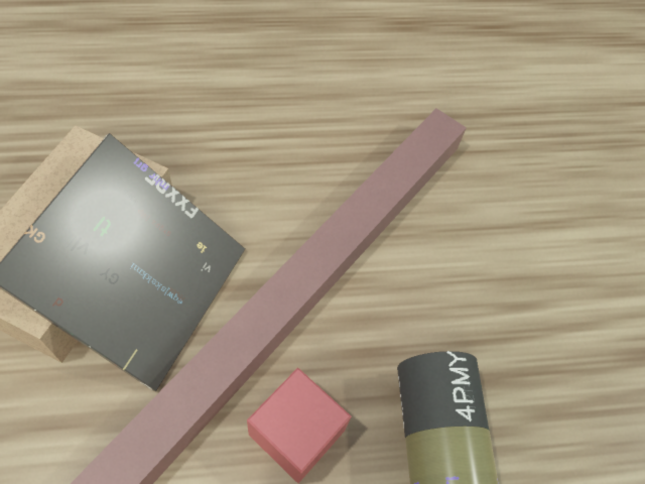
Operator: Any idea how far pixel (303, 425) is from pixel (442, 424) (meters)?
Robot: 0.05 meters
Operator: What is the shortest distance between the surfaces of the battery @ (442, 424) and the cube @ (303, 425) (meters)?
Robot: 0.02 meters
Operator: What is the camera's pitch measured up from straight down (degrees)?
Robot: 29°
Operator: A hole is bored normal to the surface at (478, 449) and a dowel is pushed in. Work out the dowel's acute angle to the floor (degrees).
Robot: 65°
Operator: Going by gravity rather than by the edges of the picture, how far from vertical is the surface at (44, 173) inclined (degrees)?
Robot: 90°
